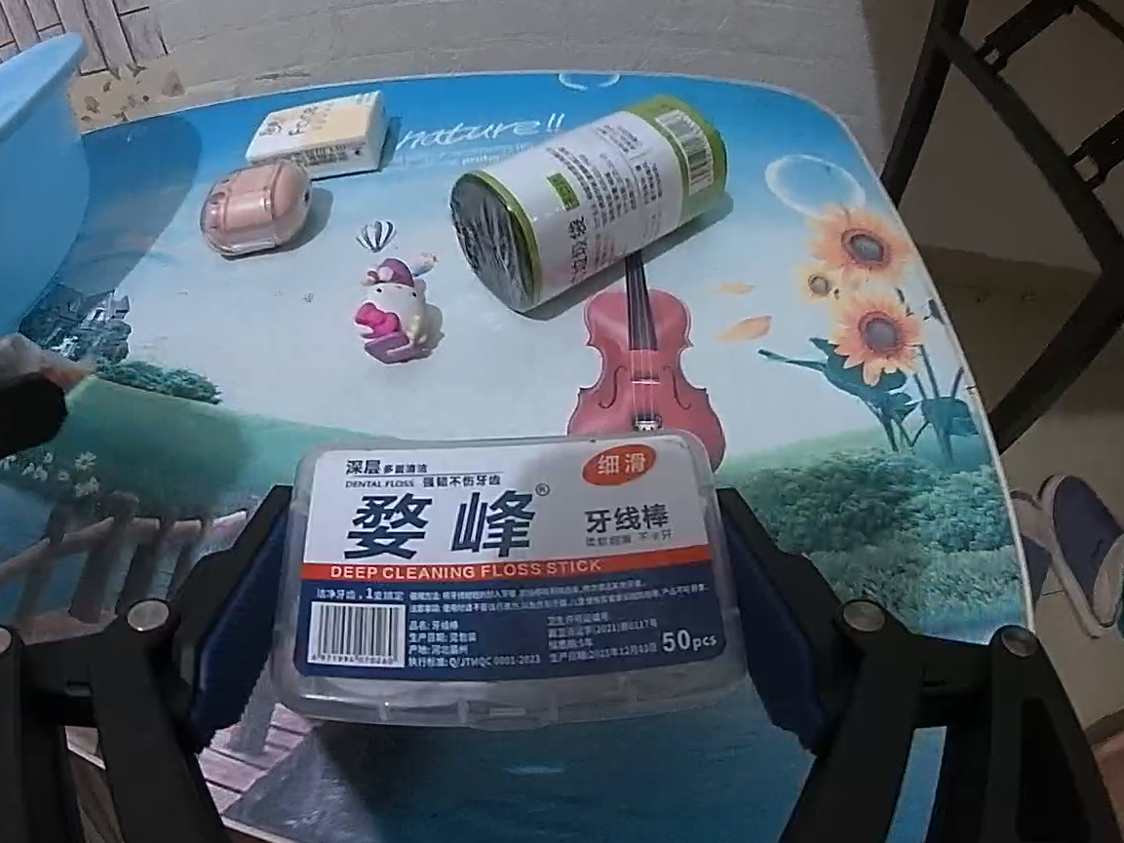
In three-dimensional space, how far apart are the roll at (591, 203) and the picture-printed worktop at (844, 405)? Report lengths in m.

approx. 0.104 m

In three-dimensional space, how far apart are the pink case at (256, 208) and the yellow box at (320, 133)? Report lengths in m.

approx. 0.059 m

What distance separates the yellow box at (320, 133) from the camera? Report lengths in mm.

approx. 258 mm

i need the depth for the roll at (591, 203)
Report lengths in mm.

approx. 180 mm

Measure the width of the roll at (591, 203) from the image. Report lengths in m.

approx. 0.047 m

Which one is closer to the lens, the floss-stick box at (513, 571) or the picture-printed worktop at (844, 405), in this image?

the floss-stick box

